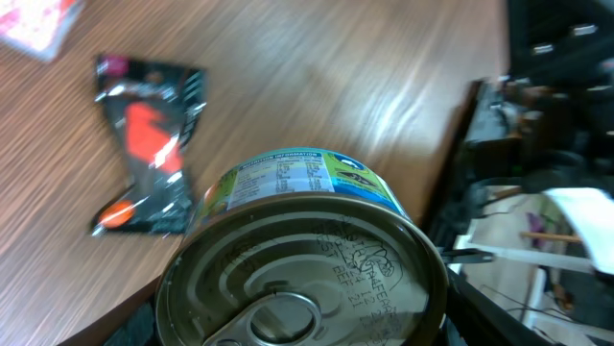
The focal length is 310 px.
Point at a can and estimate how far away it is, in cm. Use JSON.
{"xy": [305, 267], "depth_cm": 7.5}
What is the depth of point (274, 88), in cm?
31.4
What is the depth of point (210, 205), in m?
0.077
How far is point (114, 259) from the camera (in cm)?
23.9
